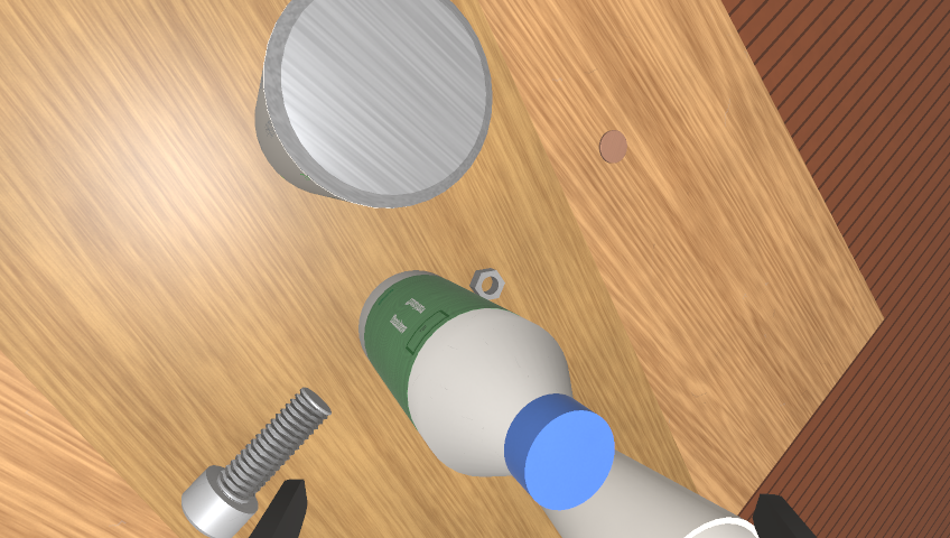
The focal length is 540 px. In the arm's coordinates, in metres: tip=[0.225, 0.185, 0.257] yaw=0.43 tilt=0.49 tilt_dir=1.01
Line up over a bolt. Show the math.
Bolt: at (240, 481)
Where the gripper would land: (345, 292)
Offset right in the picture ≈ -0.053 m
Offset up in the picture ≈ -0.081 m
Picture right, in the arm's axes = (cos(yaw), sin(yaw)) = (cos(0.43), sin(0.43)) = (0.909, 0.417)
Picture up, in the arm's axes = (-sin(yaw), cos(yaw)) = (-0.417, 0.909)
Move = offset right · picture right + offset up · picture up = -0.053 · (0.909, 0.417) + (-0.081) · (-0.417, 0.909) = (-0.014, -0.096) m
Goal = tip + move = (0.225, 0.185) + (-0.014, -0.096) = (0.211, 0.089) m
Length of the move = √((-0.014)² + (-0.096)²) = 0.097 m
Lined up to begin with (within 0.02 m)? 0.097 ≥ 0.02, so no
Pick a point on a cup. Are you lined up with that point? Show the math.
Cup: at (646, 509)
Where the gripper would land: (345, 292)
Offset right in the picture ≈ 0.127 m
Offset up in the picture ≈ -0.098 m
Picture right, in the arm's axes = (cos(yaw), sin(yaw)) = (cos(0.43), sin(0.43)) = (0.909, 0.417)
Picture up, in the arm's axes = (-sin(yaw), cos(yaw)) = (-0.417, 0.909)
Move = offset right · picture right + offset up · picture up = 0.127 · (0.909, 0.417) + (-0.098) · (-0.417, 0.909) = (0.156, -0.036) m
Goal = tip + move = (0.225, 0.185) + (0.156, -0.036) = (0.381, 0.149) m
Length of the move = √(0.156² + (-0.036)²) = 0.160 m
Lined up (within 0.02 m)? 0.160 ≥ 0.02, so no
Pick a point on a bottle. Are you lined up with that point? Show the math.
Bottle: at (485, 388)
Where the gripper would land: (345, 292)
Offset right in the picture ≈ 0.023 m
Offset up in the picture ≈ -0.008 m
Picture right, in the arm's axes = (cos(yaw), sin(yaw)) = (cos(0.43), sin(0.43)) = (0.909, 0.417)
Picture up, in the arm's axes = (-sin(yaw), cos(yaw)) = (-0.417, 0.909)
Move = offset right · picture right + offset up · picture up = 0.023 · (0.909, 0.417) + (-0.008) · (-0.417, 0.909) = (0.024, 0.002) m
Goal = tip + move = (0.225, 0.185) + (0.024, 0.002) = (0.249, 0.187) m
Length of the move = √(0.024² + 0.002²) = 0.024 m
Lined up (within 0.02 m)? 0.024 ≥ 0.02, so no
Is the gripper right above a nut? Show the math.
Nut: at (495, 284)
Where the gripper would land: (345, 292)
Offset right in the picture ≈ 0.084 m
Offset up in the picture ≈ 0.000 m
Picture right, in the arm's axes = (cos(yaw), sin(yaw)) = (cos(0.43), sin(0.43)) = (0.909, 0.417)
Picture up, in the arm's axes = (-sin(yaw), cos(yaw)) = (-0.417, 0.909)
Move = offset right · picture right + offset up · picture up = 0.084 · (0.909, 0.417) + 0.000 · (-0.417, 0.909) = (0.076, 0.035) m
Goal = tip + move = (0.225, 0.185) + (0.076, 0.035) = (0.301, 0.220) m
Length of the move = √(0.076² + 0.035²) = 0.084 m
Lined up (within 0.02 m)? 0.084 ≥ 0.02, so no
